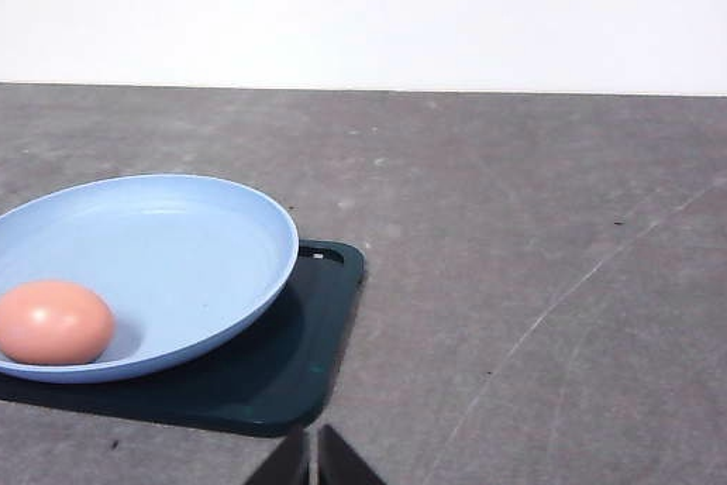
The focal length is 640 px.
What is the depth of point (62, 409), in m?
0.303
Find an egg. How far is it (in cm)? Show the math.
Location: (52, 322)
Endpoints: (50, 281), (50, 364)
Apparent size = 364 - 281 = 83 px
Actual size ≈ 4.1 cm
Depth = focal length × actual size / apparent size = 640 × 4.1 / 83 = 31.6 cm
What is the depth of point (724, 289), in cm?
36.8
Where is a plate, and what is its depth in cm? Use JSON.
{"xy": [188, 257], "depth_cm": 39.7}
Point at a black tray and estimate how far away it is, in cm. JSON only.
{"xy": [262, 384], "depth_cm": 30.5}
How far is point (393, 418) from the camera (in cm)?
29.1
